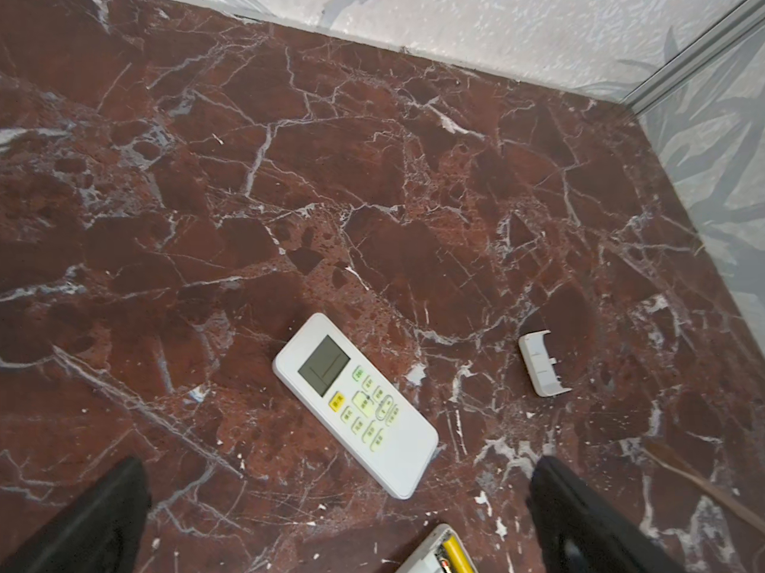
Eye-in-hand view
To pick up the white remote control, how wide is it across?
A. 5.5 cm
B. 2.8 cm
A. 5.5 cm
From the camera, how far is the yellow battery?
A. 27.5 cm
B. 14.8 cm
A. 27.5 cm
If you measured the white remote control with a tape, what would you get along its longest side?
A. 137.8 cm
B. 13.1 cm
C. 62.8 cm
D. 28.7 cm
B. 13.1 cm
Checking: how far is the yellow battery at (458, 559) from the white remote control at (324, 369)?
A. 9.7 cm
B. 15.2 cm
B. 15.2 cm
